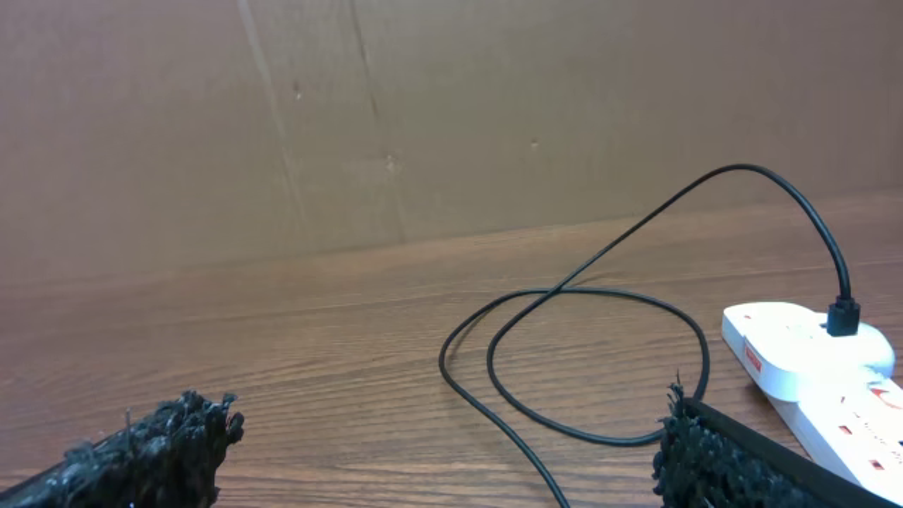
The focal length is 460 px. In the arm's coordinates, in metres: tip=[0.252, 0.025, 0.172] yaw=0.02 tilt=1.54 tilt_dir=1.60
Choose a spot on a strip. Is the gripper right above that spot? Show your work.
Strip: pixel (813, 359)
Where the gripper would land: below the image
Offset right in the image ≈ 0.189 m
Offset up in the image ≈ 0.139 m
Image right, in the arm's axes = (cos(yaw), sin(yaw)) = (cos(0.02), sin(0.02)) = (1.000, 0.020)
Image up, in the arm's axes = (-sin(yaw), cos(yaw)) = (-0.020, 1.000)
Move = offset right × image right + offset up × image up = 0.189 × (1.000, 0.020) + 0.139 × (-0.020, 1.000) = (0.186, 0.143) m
New position = tip + move = (0.252, 0.025) + (0.186, 0.143) = (0.438, 0.168) m
Distance to move = √(0.186² + 0.143²) = 0.235 m
Lined up (within 0.02 m)? 0.235 ≥ 0.02, so no
